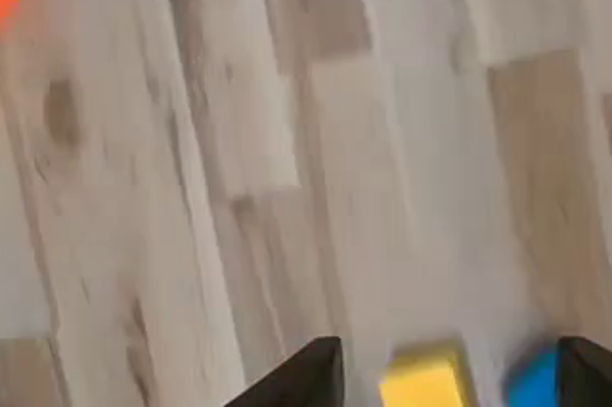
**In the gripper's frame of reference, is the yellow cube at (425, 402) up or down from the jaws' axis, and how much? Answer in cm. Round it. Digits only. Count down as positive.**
8

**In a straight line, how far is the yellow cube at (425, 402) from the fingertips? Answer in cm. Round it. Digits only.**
14

